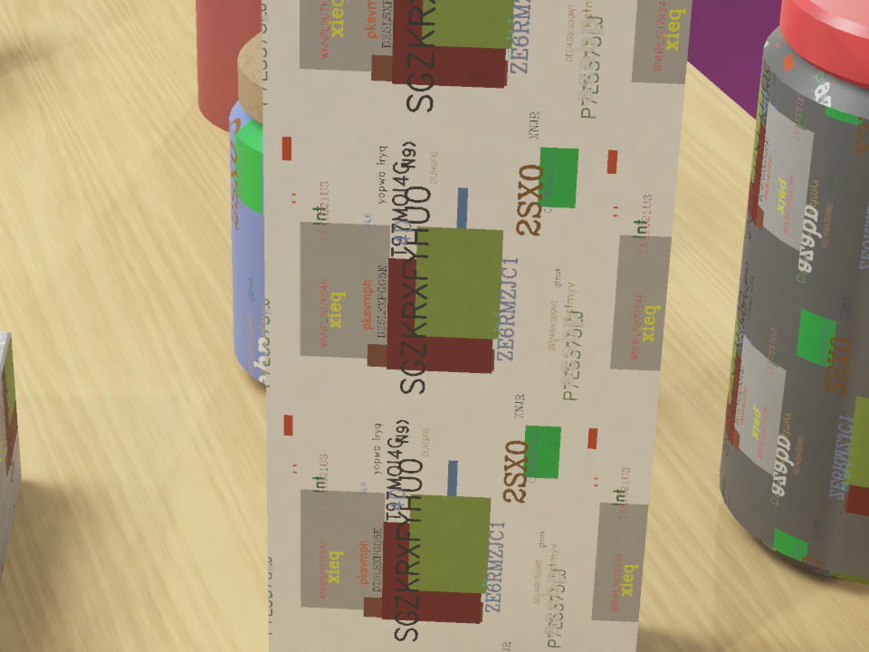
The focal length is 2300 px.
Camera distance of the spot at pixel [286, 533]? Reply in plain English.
The camera is separated from the spot at pixel [286, 533] by 53.2 centimeters.
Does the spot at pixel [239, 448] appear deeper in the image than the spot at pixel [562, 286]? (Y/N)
Y
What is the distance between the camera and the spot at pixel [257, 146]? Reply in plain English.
The camera sees the spot at pixel [257, 146] at a depth of 63.4 centimeters.
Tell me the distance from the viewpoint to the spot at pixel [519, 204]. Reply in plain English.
The z-distance from the camera to the spot at pixel [519, 204] is 48.8 centimeters.
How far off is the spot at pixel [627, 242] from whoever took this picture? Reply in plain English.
The camera sees the spot at pixel [627, 242] at a depth of 49.2 centimeters.
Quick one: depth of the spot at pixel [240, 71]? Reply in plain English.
In camera coordinates, the spot at pixel [240, 71] has a depth of 63.8 centimeters.
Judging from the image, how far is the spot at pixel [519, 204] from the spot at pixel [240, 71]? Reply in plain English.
As the crow flies, the spot at pixel [519, 204] to the spot at pixel [240, 71] is 17.2 centimeters.
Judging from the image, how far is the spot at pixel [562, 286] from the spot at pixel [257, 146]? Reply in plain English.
The straight-line distance between the spot at pixel [562, 286] and the spot at pixel [257, 146] is 16.2 centimeters.
